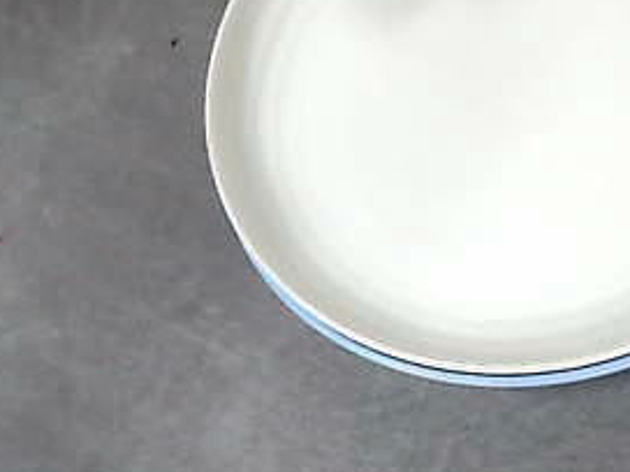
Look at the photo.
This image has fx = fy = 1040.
[request] How far does the point at (228,450) lie from the point of view of this shot, in mm?
[reply] 359
[request] What distance separates the point at (346,75) from the camera, in mm?
[reply] 402
[request] What distance is the point at (392,369) from the camera at, in mm?
[reply] 357
[request] Is the point at (128,65) more distant from the camera than 830mm? Answer yes or no.
[reply] no
[request] If you stretched a string from the point at (128,65) straight to the point at (165,327), how long would it be, in mm?
[reply] 121
[request] The point at (54,429): less than 600mm from camera? Answer yes or no.
[reply] yes
